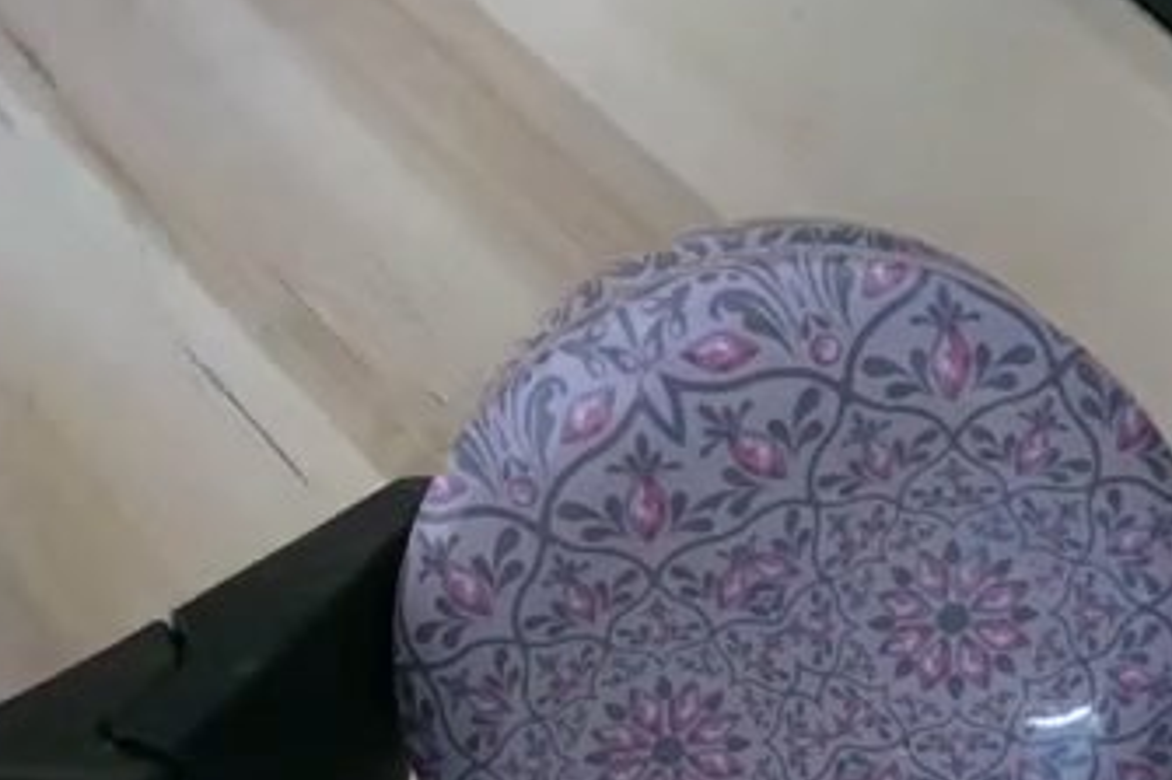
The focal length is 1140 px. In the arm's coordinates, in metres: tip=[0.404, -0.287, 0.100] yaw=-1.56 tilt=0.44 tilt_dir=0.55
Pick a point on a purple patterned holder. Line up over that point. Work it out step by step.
Purple patterned holder: pixel (806, 589)
Going straight down, the gripper lands at: (786, 531)
Offset right in the image ≈ 0.005 m
Offset up in the image ≈ 0.000 m
Image right, in the arm's axes = (cos(yaw), sin(yaw)) = (cos(-1.56), sin(-1.56)) = (0.011, -1.000)
Image up, in the arm's axes = (-sin(yaw), cos(yaw)) = (1.000, 0.011)
Move = offset right · image right + offset up · image up = 0.005 · (0.011, -1.000) + 0.000 · (1.000, 0.011) = (0.000, -0.005) m
Target = tip + move = (0.404, -0.287) + (0.000, -0.005) = (0.404, -0.292) m
Distance to move = √(0.000² + (-0.005)²) = 0.005 m
Lined up to begin with (within 0.02 m)? 0.005 < 0.02, so yes
